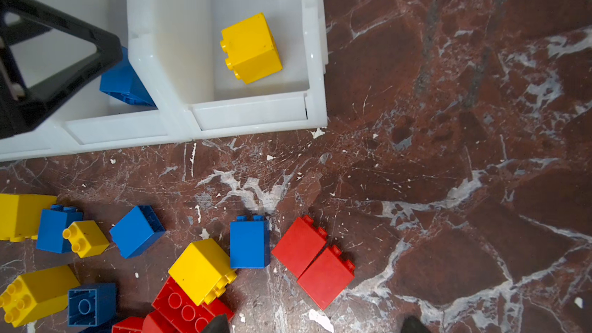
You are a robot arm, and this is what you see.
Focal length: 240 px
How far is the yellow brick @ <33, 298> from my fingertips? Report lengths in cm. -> Distance is 28.3 cm.
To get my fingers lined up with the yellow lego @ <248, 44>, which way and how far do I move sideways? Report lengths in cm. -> My estimate is 5.6 cm to the left.
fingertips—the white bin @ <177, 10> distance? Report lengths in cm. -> 22.7 cm from the fingertips.
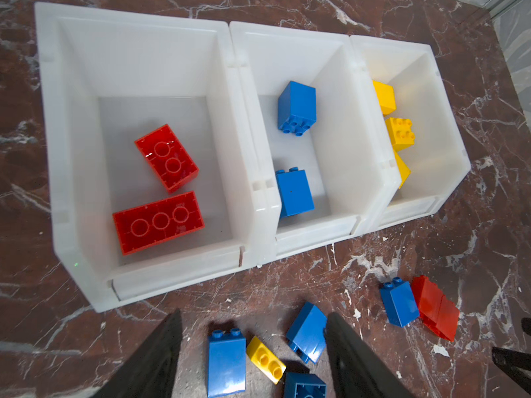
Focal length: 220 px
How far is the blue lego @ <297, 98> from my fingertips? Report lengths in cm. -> Distance is 21.2 cm.
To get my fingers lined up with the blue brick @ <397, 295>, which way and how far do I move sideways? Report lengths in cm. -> My estimate is 16.5 cm to the right.
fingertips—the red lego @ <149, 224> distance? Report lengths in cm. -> 12.4 cm from the fingertips.
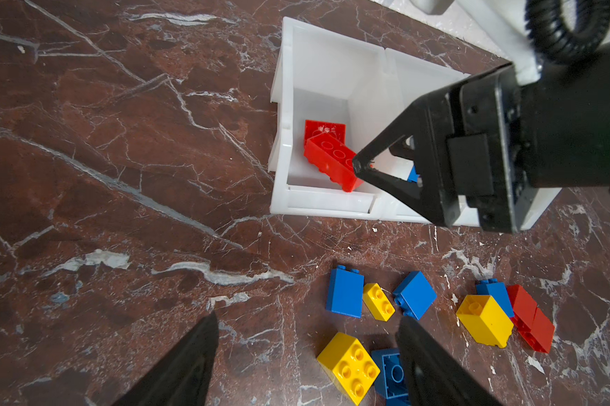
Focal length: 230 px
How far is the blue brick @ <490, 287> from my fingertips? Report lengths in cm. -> Distance is 30.6 cm.
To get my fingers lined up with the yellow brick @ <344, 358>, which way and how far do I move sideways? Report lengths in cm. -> My estimate is 3.1 cm to the right.
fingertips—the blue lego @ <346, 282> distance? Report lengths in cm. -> 14.9 cm from the fingertips.
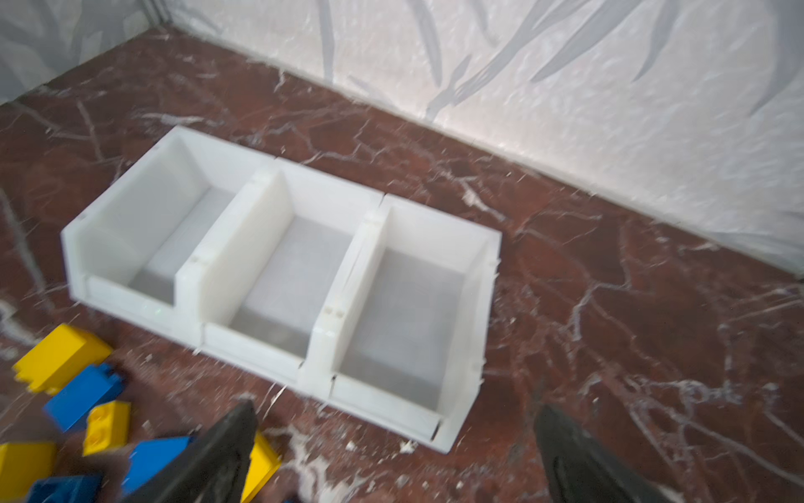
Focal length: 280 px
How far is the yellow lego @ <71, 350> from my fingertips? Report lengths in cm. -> Distance is 31.3 cm.
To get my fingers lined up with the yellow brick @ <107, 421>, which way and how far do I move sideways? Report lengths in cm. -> My estimate is 23.4 cm to the left.
